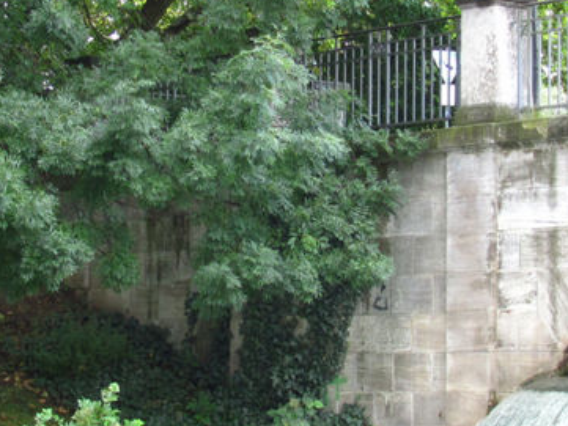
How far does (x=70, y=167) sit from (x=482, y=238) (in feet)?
13.1

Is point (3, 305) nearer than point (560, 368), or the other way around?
point (560, 368)

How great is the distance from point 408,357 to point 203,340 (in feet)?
8.81

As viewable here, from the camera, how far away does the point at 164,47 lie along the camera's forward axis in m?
12.3

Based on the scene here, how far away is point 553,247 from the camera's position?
12.4m

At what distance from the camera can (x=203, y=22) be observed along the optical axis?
1236 cm

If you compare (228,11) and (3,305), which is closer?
(228,11)

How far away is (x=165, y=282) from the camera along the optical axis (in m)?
15.7

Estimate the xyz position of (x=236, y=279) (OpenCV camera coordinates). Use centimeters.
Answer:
(-40, 56, 1180)

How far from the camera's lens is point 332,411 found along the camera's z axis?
536 inches

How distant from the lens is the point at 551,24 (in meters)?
13.0

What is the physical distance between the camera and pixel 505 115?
42.5ft

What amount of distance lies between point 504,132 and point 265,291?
8.61 feet

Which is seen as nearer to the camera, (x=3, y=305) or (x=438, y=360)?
(x=438, y=360)

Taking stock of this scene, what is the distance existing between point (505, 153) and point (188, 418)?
4.05 meters

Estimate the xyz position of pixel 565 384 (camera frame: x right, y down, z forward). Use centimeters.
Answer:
(242, 147, 1219)

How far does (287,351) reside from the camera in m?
13.7

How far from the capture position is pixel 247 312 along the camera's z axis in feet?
46.2

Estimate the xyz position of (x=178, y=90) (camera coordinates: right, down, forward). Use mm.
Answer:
(-954, -1111, 12636)

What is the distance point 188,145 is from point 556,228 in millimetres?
3462

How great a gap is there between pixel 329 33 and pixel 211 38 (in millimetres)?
2194
